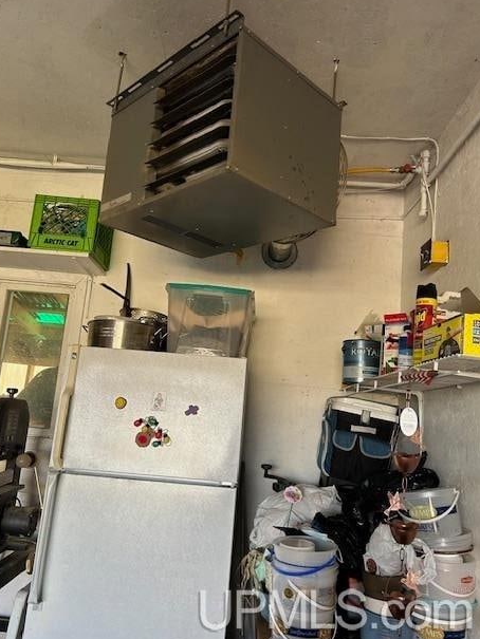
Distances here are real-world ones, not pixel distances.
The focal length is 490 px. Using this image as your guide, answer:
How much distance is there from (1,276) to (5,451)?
44.0 inches

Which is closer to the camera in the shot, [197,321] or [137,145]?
[137,145]

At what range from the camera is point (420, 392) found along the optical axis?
7.51 ft

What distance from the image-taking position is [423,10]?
1.68m

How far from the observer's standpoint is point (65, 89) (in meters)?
2.23

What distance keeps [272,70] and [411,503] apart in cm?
157

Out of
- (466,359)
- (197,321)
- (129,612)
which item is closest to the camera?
(466,359)

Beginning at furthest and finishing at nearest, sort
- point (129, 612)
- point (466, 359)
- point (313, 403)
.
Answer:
point (313, 403) > point (129, 612) > point (466, 359)

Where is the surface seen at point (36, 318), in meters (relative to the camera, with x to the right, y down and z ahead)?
(-1.19, -0.01, 2.85)

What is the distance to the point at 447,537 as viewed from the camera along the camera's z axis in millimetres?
1662

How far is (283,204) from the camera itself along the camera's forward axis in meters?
1.69

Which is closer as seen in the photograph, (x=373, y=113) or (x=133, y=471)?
(x=133, y=471)

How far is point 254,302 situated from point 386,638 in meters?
1.52

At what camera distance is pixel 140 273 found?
2.81 metres

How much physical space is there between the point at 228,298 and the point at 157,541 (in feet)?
3.45

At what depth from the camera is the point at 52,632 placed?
1766 millimetres

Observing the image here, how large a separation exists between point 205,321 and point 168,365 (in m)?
0.32

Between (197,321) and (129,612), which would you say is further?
(197,321)

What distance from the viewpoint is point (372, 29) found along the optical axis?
1.78 m

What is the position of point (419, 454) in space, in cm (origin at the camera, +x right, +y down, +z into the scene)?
(66, 50, 180)

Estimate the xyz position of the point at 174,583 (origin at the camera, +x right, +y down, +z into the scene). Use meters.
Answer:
(-0.24, 0.99, 1.80)

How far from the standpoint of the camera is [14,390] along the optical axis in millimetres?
2297

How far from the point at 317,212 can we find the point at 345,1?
71 cm
